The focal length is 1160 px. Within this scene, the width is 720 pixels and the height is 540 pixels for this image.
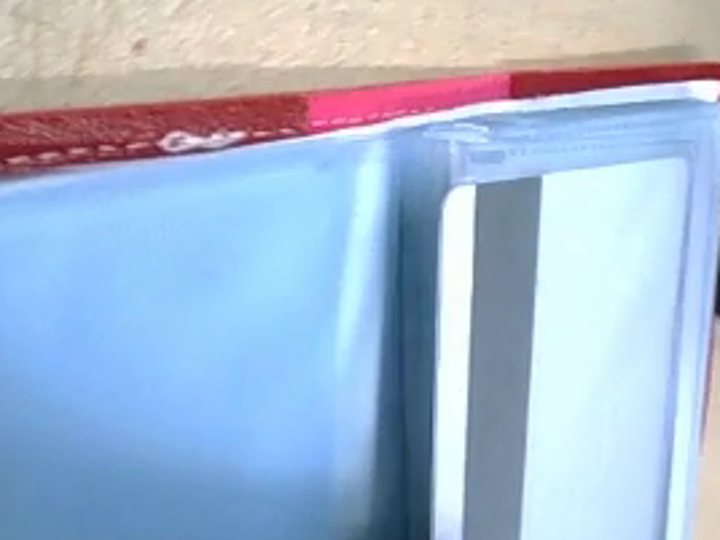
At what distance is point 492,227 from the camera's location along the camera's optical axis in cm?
14.3

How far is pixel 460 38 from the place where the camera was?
154mm

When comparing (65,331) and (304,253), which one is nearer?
(65,331)

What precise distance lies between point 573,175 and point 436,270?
29mm

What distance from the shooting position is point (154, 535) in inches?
4.55

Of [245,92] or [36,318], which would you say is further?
[245,92]

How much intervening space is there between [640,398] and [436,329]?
5.2cm

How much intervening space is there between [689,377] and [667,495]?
0.02 metres

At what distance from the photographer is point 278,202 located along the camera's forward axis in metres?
0.12

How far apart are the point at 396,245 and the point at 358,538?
35 mm

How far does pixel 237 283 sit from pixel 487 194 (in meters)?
0.04

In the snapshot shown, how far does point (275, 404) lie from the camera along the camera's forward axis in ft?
0.41

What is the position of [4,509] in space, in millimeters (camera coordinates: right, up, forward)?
(-31, -21, 104)

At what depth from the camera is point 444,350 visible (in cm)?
13.8

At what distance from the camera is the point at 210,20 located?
125 mm

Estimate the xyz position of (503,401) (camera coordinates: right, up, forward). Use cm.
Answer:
(1.9, -1.7, 15.0)

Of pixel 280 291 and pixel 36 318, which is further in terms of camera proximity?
pixel 280 291

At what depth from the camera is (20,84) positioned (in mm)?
110

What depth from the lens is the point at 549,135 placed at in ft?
0.50

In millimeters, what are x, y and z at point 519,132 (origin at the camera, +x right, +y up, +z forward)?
(21, 17, 147)
